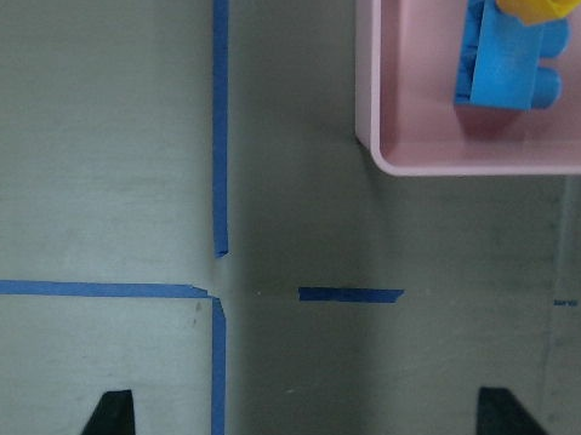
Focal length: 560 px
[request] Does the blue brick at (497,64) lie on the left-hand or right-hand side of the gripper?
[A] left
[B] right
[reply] B
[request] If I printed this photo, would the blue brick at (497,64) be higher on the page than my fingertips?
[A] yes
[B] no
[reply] A
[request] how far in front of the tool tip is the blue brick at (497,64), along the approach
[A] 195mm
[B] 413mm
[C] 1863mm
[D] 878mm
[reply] A
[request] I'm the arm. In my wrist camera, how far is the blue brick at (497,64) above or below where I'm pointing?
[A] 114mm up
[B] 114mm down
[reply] A
